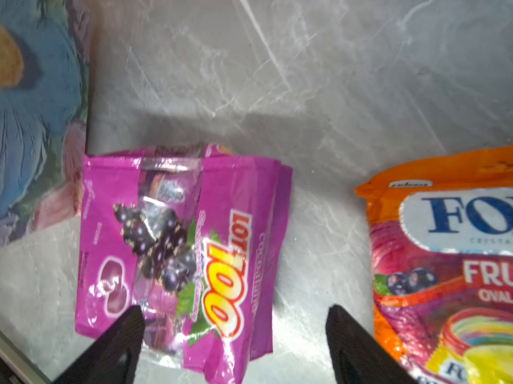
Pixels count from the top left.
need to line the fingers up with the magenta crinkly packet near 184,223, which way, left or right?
From the hand's current position, the magenta crinkly packet near 184,223 is to the left.
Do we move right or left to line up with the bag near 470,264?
With respect to the fingers, the bag near 470,264 is located on the right.
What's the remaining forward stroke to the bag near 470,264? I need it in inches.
Only counting the approach direction, the bag near 470,264 is forward of the fingertip plane by 1.3 in.
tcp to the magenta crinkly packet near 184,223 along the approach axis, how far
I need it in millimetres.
The remaining forward travel before the fingers are even with the magenta crinkly packet near 184,223 is 67 mm.
